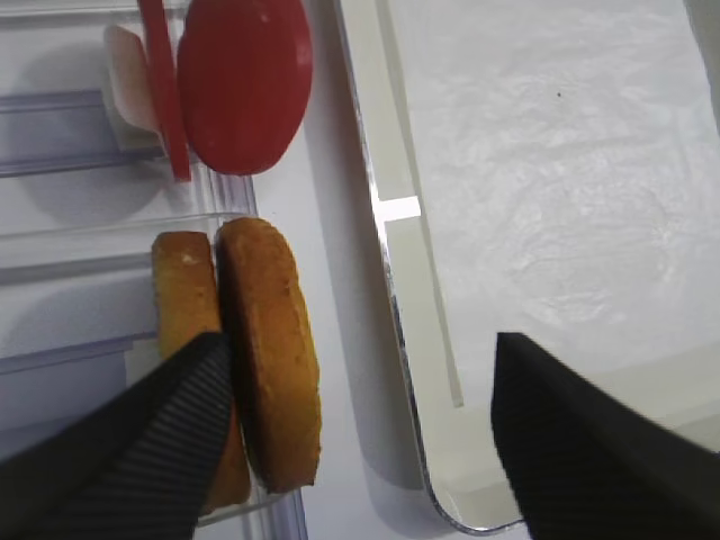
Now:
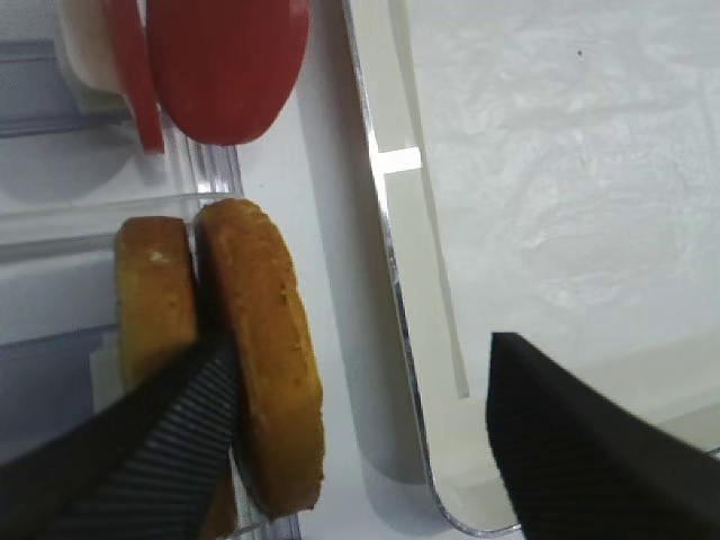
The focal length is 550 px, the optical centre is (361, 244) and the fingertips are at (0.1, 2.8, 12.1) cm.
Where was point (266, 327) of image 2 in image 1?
[272, 313]
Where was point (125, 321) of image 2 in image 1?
[162, 309]
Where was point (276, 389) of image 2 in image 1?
[279, 364]
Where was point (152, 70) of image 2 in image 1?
[182, 112]
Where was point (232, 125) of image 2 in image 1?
[247, 156]
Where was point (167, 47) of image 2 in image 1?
[194, 93]
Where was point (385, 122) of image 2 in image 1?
[382, 157]
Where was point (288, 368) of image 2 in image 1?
[290, 347]
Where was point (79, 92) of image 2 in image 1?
[120, 132]
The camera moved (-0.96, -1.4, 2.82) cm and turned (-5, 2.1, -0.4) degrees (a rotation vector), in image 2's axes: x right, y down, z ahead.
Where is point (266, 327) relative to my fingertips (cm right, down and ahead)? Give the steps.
Match in image 1: (272, 313)
Lens distortion: small
Corrected for the turn = (272, 313) rotated by (5, -2.1, 0.4) degrees = (252, 264)
Disparity in y = 264 - 327 = -63 px
Pixels from centre = 264 - 244 = 20 px
Depth = (focal length · move down - pixels from centre · move ahead) / disparity = (550 · (-1.4) - 20 · 2.82) / (-63) = (-770 - 56.4) / (-63) = -826.4 / (-63) = 13.1 cm
Right of the camera = (x - centre x) · depth / focal length = (266 - 361) · 13.1 / 550 = -2.3 cm
Down from the camera = (y - centre y) · depth / focal length = (327 - 244) · 13.1 / 550 = 2.0 cm
From the fingertips = (right, down, depth) - fingertips = (-2.3, 2.0, 13.1) - (0.1, 2.8, 12.1) = (-2.4, -0.8, 1.0) cm
Between the fingers? maybe
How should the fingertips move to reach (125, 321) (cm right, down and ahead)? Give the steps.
Match in image 1: (162, 309)
Lens distortion: small
Corrected for the turn = (162, 309) rotated by (5, -2.1, 0.4) degrees = (140, 260)
Disparity in y = 260 - 321 = -61 px
Pixels from centre = 260 - 244 = 16 px
Depth = (focal length · move down - pixels from centre · move ahead) / disparity = (550 · (-1.4) - 16 · 2.82) / (-61) = (-770 - 45.12) / (-61) = -815.12 / (-61) = 13.4 cm
Right of the camera = (x - centre x) · depth / focal length = (125 - 361) · 13.4 / 550 = -5.7 cm
Down from the camera = (y - centre y) · depth / focal length = (321 - 244) · 13.4 / 550 = 1.9 cm
From the fingertips = (right, down, depth) - fingertips = (-5.7, 1.9, 13.4) - (0.1, 2.8, 12.1) = (-5.8, -0.9, 1.3) cm
Between the fingers? no
